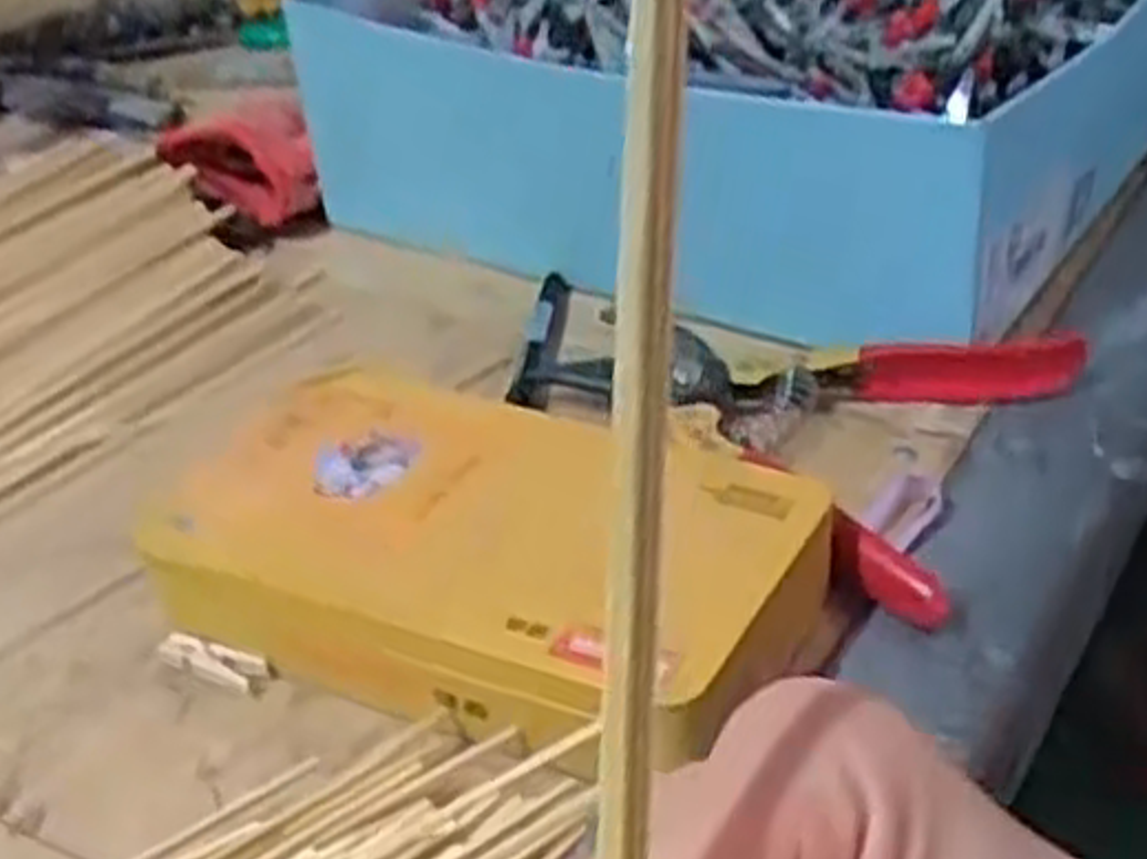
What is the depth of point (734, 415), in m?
0.501
